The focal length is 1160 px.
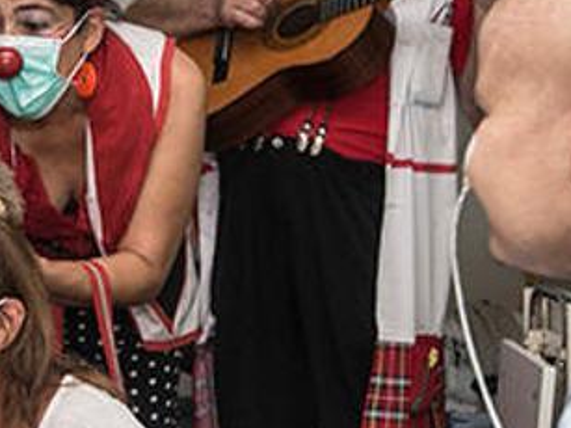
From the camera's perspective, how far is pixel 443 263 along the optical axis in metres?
2.57

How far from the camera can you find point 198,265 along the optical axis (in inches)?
92.4

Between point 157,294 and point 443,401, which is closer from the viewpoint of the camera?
point 157,294

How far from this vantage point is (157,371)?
202 centimetres

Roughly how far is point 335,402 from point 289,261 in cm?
30

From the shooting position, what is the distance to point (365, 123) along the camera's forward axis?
8.05ft

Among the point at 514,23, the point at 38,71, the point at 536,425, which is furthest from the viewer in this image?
the point at 536,425

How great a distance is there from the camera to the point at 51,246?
6.33 ft

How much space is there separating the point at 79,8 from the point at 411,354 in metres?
1.05

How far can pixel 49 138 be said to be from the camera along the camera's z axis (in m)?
1.93

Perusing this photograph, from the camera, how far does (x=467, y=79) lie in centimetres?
255

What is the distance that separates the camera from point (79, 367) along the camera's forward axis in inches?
64.9

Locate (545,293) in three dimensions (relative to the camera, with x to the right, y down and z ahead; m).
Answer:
(0.56, 0.17, 2.67)

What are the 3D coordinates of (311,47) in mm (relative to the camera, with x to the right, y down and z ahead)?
(52, -341, 2385)

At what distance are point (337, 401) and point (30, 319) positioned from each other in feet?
3.35

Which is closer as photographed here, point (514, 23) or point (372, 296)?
point (514, 23)

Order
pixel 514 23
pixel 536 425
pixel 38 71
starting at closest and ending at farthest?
pixel 514 23
pixel 38 71
pixel 536 425

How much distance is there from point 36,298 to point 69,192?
390mm

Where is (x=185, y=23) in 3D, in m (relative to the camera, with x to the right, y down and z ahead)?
(-0.22, -0.43, 2.57)

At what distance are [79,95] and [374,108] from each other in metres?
0.79

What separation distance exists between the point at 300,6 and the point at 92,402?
1.21 meters

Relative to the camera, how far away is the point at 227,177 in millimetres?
2490

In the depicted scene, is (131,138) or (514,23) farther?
(131,138)
